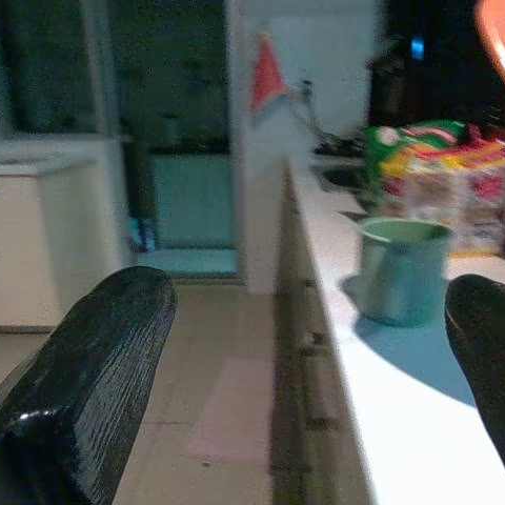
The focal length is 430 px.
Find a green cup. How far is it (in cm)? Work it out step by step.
Location: (404, 251)
Edges: (360, 269), (442, 275)
Size in the image = √((442 - 360)² + (275 - 269)²) = 82 px
Physical size ≈ 7.0 cm
Depth = focal length · physical size / size in the image = 430 · 7.0 / 82 = 36.7 cm
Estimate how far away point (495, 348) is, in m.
0.08
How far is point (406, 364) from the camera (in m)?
0.33
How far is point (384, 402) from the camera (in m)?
0.29
